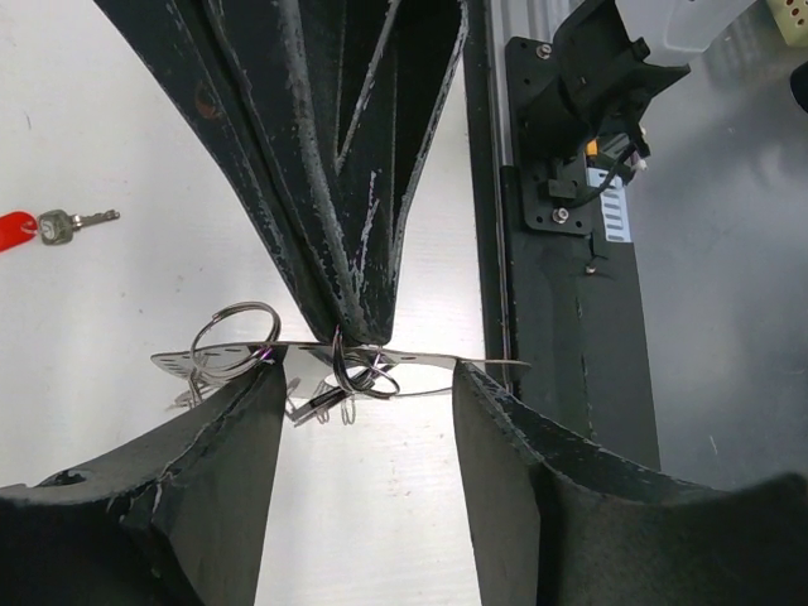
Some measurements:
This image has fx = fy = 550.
The TCP must translate sideways to align with the red-headed key near (19, 232), by 23.8cm to the left.
The fingertips would draw even with the red-headed key near (19, 232) after a forward move of 19.2cm.
